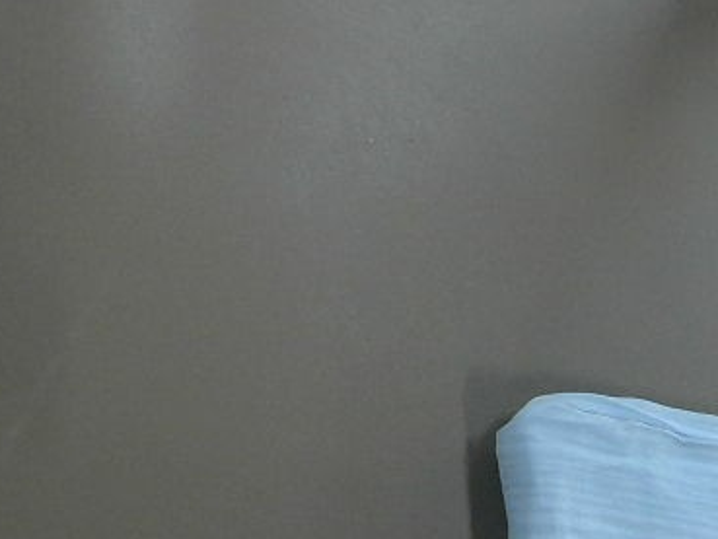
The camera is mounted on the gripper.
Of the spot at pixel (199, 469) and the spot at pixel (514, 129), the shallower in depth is the spot at pixel (199, 469).
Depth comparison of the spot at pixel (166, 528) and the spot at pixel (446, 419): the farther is the spot at pixel (446, 419).
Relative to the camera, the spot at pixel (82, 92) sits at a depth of 29.7 cm.
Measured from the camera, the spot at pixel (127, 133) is 30.0 cm away.
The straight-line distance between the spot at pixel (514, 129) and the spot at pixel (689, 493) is 15.5 cm.
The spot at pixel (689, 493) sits 34.1 cm from the camera.
